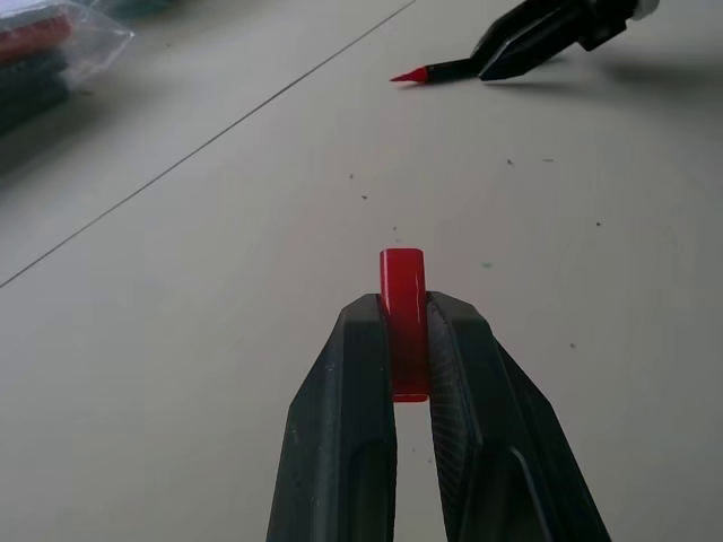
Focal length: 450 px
Q: What depth does the camera see the cap @ (404, 306) at? In centimetres, please. No need to be exact. Don't use digits.
A: Nine centimetres.
Q: Would you say pixel (129, 186) sits under 54 centimetres away from the camera? Write 1 for yes and 0 for no.
A: 1
Q: Say which is more distant from the camera: pixel (417, 282) or pixel (425, 235).
A: Pixel (425, 235).
Q: I need to know: is pixel (385, 55) over 21 centimetres from the camera? Write 1 for yes and 0 for no.
A: 1
Q: Does pixel (120, 193) or pixel (5, 99) sit farther from the camera?
A: Pixel (5, 99).
